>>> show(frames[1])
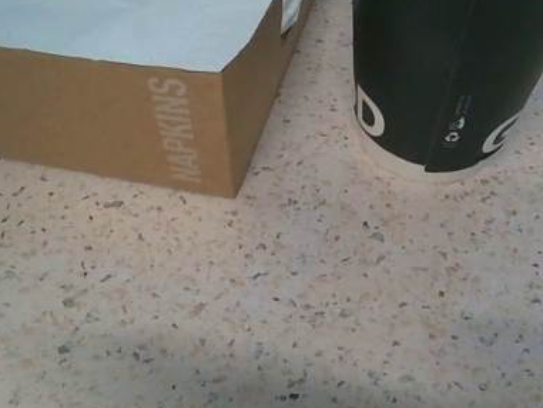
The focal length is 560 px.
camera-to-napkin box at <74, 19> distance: 22.1 centimeters
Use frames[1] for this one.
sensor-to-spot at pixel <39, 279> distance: 19.8 centimeters
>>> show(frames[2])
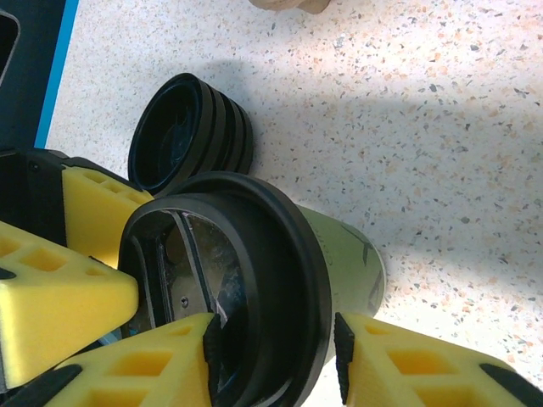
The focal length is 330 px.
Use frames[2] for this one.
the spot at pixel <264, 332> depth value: 8.5 centimeters
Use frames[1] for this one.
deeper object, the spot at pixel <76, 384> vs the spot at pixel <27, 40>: the spot at pixel <27, 40>
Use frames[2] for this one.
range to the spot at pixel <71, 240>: 16.4 centimeters
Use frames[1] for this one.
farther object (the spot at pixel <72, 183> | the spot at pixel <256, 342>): the spot at pixel <72, 183>
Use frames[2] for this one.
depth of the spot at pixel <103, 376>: 6.1 centimeters
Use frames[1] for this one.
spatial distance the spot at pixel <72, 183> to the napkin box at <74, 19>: 6.2 centimeters
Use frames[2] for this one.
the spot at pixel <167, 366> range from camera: 6.3 centimeters
